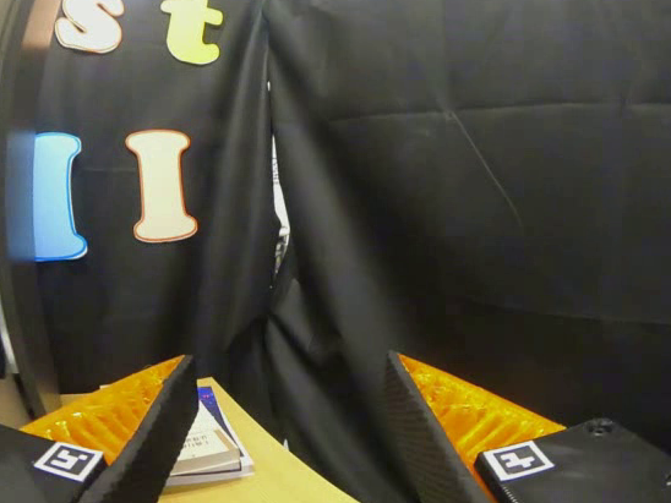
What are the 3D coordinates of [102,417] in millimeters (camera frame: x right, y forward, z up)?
(-68, 94, -62)

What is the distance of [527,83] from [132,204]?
0.90m

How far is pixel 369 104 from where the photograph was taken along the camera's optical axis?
779 mm

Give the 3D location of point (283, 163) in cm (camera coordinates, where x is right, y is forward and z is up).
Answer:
(-14.2, 103.6, 27.4)

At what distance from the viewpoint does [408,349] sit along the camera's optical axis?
0.80 meters

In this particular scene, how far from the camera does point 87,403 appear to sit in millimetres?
100

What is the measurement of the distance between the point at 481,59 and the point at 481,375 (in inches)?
26.14

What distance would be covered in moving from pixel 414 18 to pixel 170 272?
900 mm

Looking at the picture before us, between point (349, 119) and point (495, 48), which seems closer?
point (495, 48)

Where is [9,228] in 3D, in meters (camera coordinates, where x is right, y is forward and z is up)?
(-0.304, 0.272, 0.011)

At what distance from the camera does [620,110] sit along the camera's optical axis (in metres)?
0.45

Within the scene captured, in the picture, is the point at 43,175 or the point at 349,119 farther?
the point at 349,119

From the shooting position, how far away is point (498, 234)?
0.63 m

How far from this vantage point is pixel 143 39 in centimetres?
78.9

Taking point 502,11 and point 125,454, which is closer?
point 125,454

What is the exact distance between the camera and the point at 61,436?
79mm

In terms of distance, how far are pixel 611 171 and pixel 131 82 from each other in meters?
1.05

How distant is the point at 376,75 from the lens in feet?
2.49

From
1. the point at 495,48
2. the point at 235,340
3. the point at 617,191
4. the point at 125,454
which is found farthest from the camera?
the point at 235,340

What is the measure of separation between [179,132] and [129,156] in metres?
0.16

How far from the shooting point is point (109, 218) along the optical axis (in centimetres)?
79.8

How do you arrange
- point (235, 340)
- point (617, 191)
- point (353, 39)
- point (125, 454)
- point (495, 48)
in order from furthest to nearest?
1. point (235, 340)
2. point (353, 39)
3. point (495, 48)
4. point (617, 191)
5. point (125, 454)

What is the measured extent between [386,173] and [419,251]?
0.630 ft
